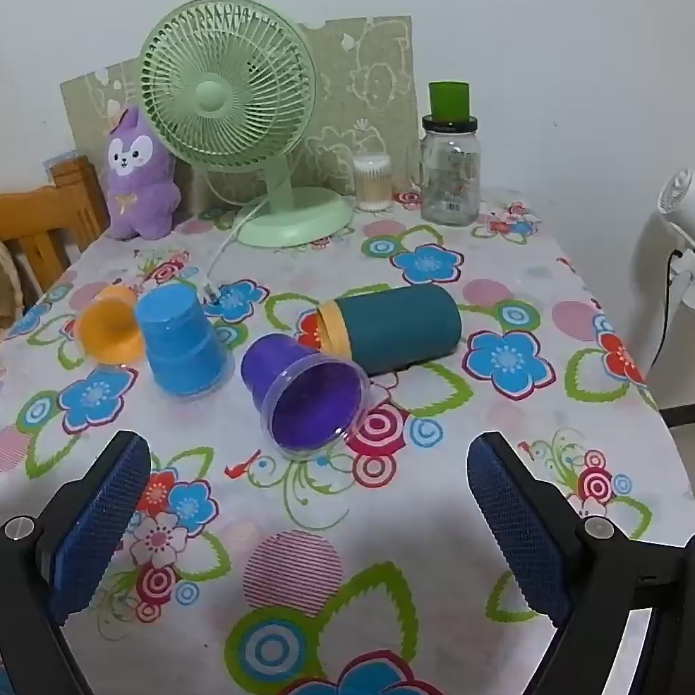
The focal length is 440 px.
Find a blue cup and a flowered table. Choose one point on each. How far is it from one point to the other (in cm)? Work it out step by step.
Blue cup: at (181, 344), depth ≈ 32.8 cm
Flowered table: at (453, 542), depth ≈ 22.5 cm
Gap in the image plane ≈ 21.7 cm
Depth gap = 32.8 - 22.5 = 10.3 cm
Total distance = sqrt(gap in the image plane^2 + depth gap^2) = sqrt(21.7^2 + 10.3^2) = 24.0 cm
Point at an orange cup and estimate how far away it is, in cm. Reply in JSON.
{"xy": [109, 327], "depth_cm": 42.5}
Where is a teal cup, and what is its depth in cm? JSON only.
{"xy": [393, 330], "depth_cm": 32.5}
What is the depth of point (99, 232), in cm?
72.4
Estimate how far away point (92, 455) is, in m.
0.314
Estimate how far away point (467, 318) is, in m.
0.390
